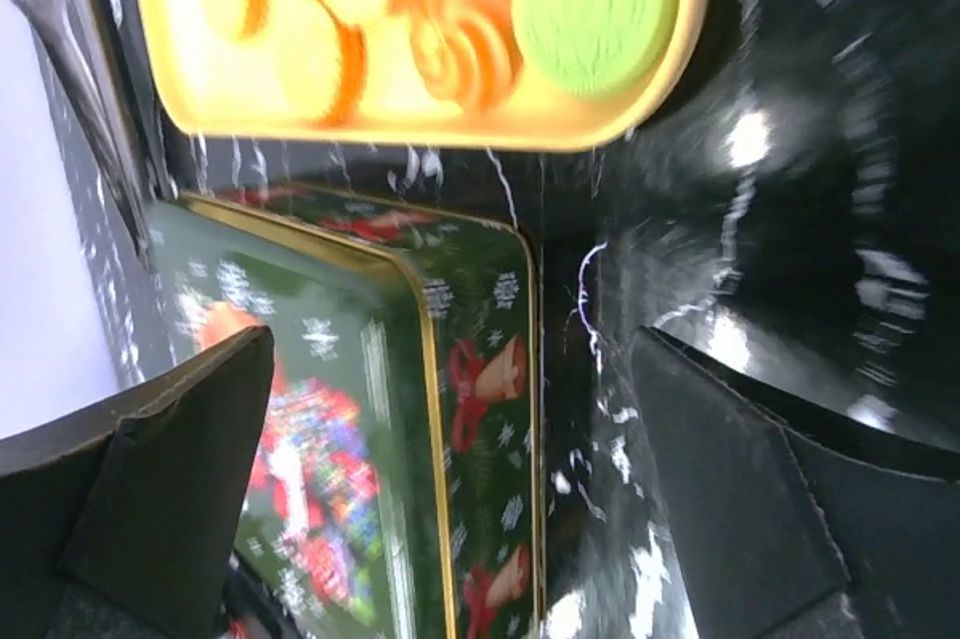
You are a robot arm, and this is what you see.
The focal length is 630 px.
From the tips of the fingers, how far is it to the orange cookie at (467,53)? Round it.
8 cm.
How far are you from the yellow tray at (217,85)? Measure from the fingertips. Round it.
23 cm.
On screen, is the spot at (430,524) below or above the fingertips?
Below.
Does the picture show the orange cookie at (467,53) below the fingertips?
No.
